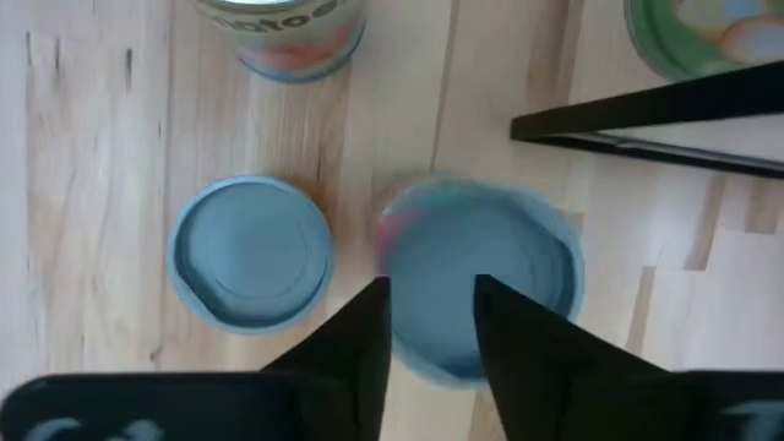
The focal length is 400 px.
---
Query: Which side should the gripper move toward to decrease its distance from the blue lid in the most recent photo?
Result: left
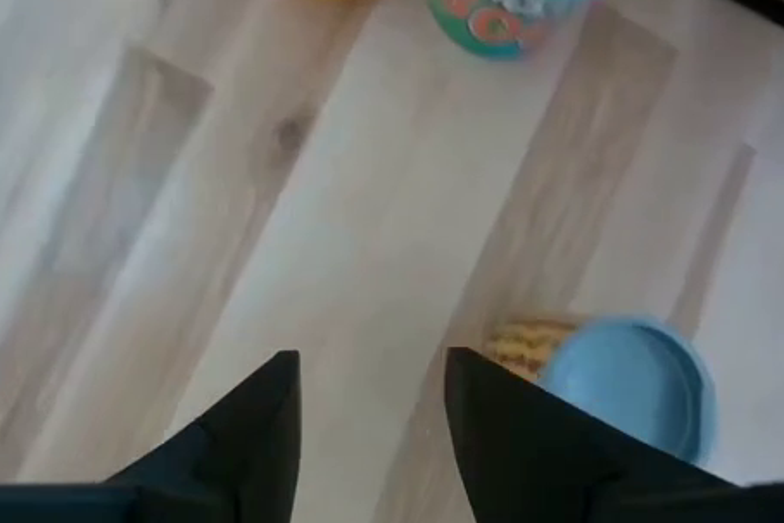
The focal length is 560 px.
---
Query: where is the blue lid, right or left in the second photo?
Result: right
